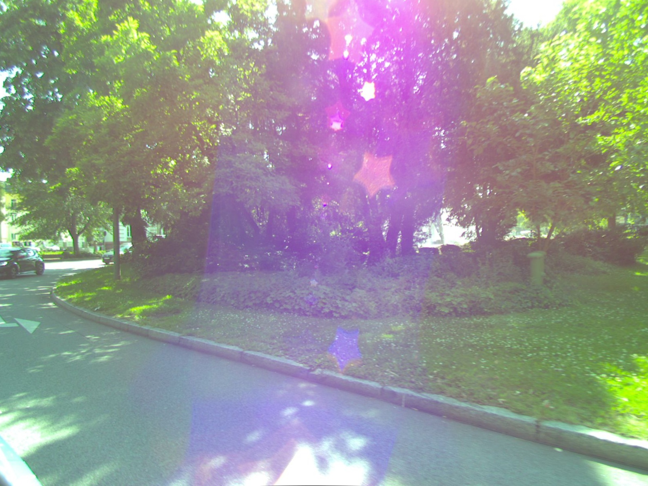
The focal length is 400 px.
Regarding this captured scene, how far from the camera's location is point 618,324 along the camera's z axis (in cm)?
562

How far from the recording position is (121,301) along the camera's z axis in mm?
9230

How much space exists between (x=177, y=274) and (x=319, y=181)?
15.6 feet

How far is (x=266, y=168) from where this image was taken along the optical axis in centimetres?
920

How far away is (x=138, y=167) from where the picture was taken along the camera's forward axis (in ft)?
31.5

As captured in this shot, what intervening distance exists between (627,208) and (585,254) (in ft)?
21.9

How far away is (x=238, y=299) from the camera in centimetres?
822

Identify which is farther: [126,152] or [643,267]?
[643,267]

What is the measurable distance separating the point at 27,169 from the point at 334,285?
2398 centimetres

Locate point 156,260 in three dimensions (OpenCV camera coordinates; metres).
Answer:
(-5.09, 0.51, 12.16)

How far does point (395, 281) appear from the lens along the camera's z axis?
8.09 meters

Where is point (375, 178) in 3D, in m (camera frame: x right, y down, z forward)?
(1.53, -1.89, 12.16)

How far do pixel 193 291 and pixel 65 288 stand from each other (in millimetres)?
6334

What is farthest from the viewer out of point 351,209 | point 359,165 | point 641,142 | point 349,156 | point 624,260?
point 351,209

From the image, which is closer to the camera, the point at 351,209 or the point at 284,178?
the point at 284,178

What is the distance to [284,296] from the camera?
7.54 m

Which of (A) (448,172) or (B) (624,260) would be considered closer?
(A) (448,172)

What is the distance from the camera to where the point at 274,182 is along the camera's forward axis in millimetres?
9008

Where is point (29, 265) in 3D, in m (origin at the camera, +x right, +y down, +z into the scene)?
(-15.25, 1.16, 20.54)

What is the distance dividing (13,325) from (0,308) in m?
3.19

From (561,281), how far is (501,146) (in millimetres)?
2978

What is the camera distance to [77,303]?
31.2ft

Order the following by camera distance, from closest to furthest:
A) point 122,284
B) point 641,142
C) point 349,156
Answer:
1. point 641,142
2. point 349,156
3. point 122,284
